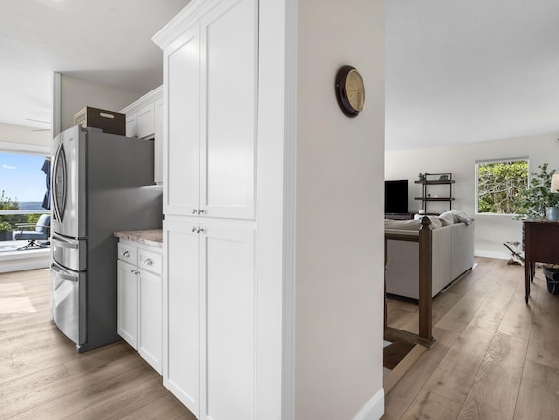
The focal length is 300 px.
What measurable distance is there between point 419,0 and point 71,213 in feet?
9.71

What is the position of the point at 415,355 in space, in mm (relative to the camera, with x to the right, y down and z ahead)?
(1026, 1098, 2205)

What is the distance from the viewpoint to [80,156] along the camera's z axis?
2.32 metres

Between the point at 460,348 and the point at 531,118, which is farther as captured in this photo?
the point at 531,118

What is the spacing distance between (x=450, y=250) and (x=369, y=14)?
329cm

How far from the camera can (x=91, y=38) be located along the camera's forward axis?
2571mm

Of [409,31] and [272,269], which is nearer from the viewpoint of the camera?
[272,269]

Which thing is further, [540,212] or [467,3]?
[540,212]

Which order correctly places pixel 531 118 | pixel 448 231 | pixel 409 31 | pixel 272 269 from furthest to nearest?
pixel 531 118 → pixel 448 231 → pixel 409 31 → pixel 272 269

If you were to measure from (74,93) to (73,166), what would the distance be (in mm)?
1459

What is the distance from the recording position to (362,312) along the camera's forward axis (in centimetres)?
147

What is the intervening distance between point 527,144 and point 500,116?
1.98 m

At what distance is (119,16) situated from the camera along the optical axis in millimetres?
2260

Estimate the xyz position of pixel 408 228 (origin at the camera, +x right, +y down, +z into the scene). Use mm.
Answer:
(1398, 204, 3170)

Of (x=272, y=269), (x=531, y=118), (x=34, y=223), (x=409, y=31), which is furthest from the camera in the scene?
(x=34, y=223)

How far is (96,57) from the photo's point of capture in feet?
9.44

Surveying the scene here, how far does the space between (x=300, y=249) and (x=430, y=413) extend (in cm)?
134

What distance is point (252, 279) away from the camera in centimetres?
119

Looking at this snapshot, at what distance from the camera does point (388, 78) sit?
3117mm

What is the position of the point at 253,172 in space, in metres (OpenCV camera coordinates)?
(-0.10, -0.15, 1.18)

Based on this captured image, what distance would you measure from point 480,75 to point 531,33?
742mm

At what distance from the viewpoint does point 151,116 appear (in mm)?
2747

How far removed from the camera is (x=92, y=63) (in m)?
2.99
